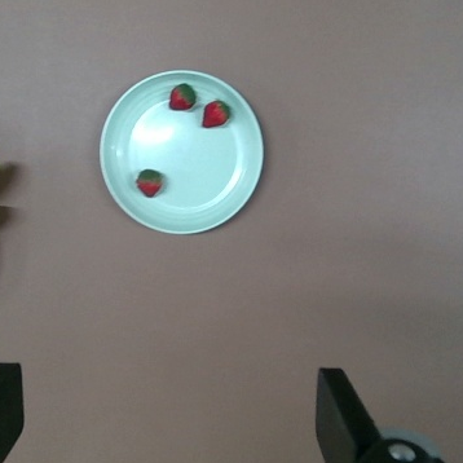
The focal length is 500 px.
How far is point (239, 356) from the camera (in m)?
0.653
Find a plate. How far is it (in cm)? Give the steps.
Location: (230, 194)
Opposite edges: (124, 94), (240, 210)
Apparent size = sqrt((240 - 124)^2 + (210 - 94)^2) = 164 px
Actual size: about 20.0 cm
Depth = focal length * actual size / apparent size = 500 * 20.0 / 164 = 61.0 cm
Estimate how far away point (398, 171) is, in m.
0.624
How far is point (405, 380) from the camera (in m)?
0.646
